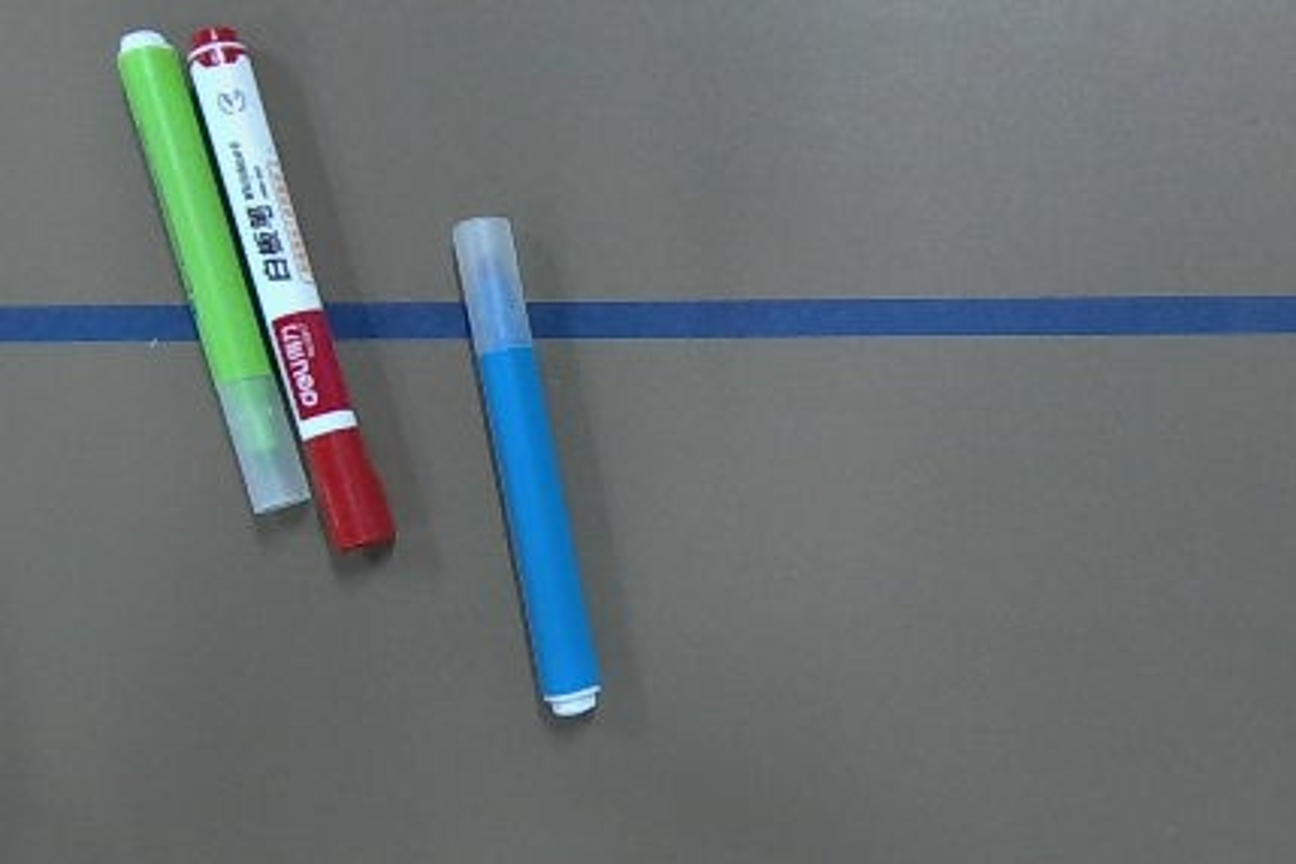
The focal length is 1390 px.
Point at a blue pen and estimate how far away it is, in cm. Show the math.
Pixel: (487, 255)
Edges: (477, 218), (576, 715)
Size in pixels = sqrt((576 - 477)**2 + (715 - 218)**2) = 507 px
Physical size ~ 13.4 cm
Depth = focal length * physical size / size in pixels = 1390 * 13.4 / 507 = 36.7 cm
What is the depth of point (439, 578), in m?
0.381
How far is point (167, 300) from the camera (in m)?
0.385
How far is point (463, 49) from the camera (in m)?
0.382
